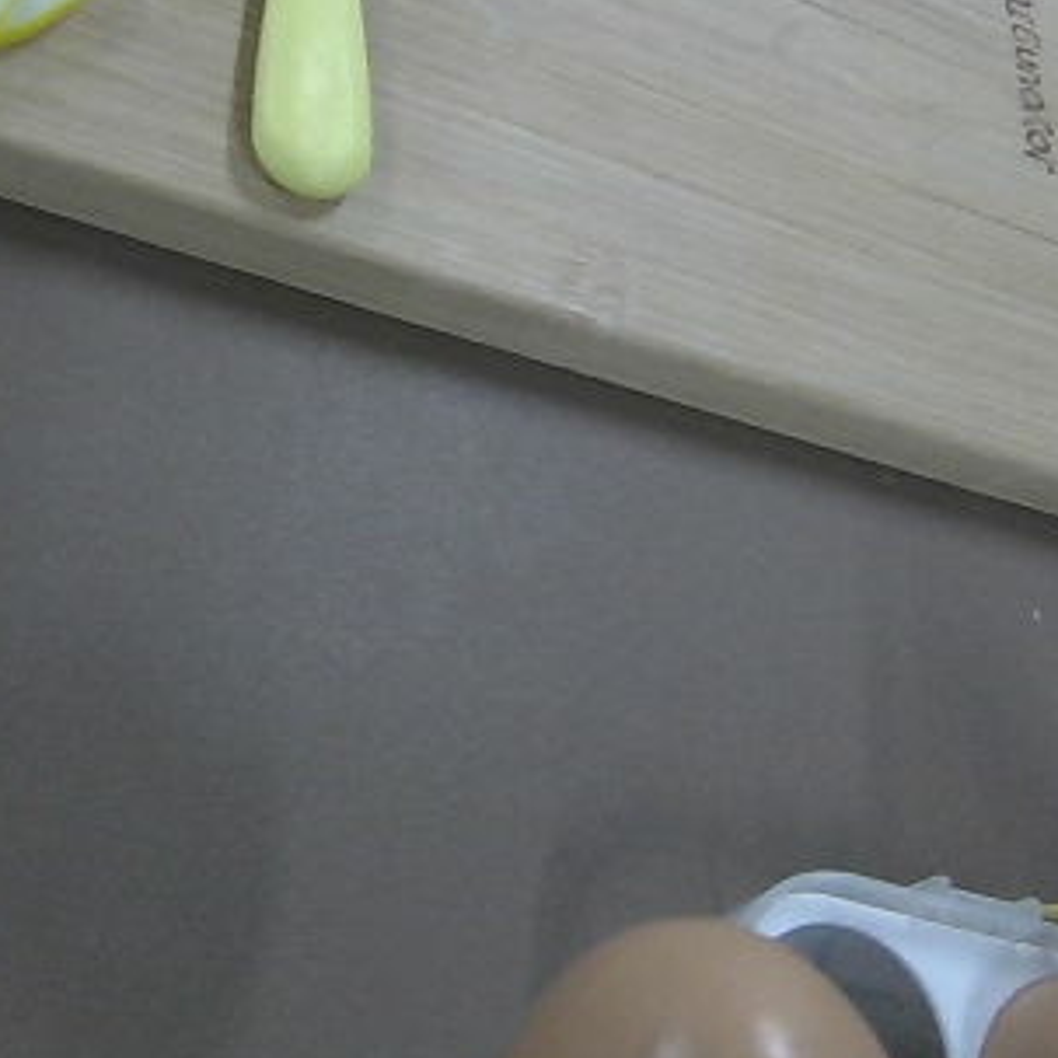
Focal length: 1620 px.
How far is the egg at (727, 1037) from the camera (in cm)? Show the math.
Physical size ≈ 3.4 cm
Opposite edges: (518, 1037), (874, 1037)
Size in pixels = 874 − 518 = 356 px
Depth = focal length × physical size / size in pixels = 1620 × 3.4 / 356 = 15.5 cm
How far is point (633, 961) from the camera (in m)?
0.159
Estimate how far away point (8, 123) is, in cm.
26.7
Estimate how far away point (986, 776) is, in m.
0.320
